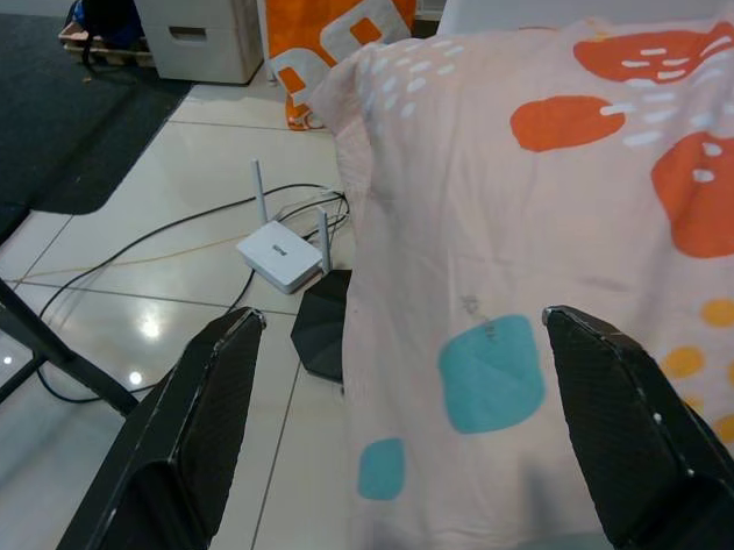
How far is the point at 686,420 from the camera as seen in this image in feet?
0.238

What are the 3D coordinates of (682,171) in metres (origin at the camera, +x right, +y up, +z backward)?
(0.152, 0.050, -0.226)

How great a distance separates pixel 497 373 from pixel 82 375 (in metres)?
0.662

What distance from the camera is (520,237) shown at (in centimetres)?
24.1

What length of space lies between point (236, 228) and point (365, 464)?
77.6 centimetres

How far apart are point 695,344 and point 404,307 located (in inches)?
6.20

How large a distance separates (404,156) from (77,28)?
1.470 metres

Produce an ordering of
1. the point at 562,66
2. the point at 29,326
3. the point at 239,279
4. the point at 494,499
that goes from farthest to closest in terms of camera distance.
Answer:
the point at 239,279
the point at 29,326
the point at 562,66
the point at 494,499

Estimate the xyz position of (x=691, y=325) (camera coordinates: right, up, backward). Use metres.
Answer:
(0.141, -0.022, -0.204)

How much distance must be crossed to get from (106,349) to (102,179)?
452 mm

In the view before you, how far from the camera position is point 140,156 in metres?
1.155

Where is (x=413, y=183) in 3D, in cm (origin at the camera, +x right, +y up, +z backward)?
(3.0, 5.9, -30.5)

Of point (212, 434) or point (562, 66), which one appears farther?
point (562, 66)

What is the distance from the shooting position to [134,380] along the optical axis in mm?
820

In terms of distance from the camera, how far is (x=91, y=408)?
793mm

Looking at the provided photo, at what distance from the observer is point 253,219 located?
102.8 centimetres

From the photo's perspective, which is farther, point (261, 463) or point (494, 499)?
point (261, 463)

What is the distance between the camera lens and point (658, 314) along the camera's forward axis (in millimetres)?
209

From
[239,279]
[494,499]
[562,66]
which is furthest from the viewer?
[239,279]

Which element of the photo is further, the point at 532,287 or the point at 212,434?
the point at 532,287

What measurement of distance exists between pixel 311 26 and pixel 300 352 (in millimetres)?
723

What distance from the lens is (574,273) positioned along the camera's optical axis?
0.225 m

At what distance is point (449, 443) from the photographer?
23.7 centimetres
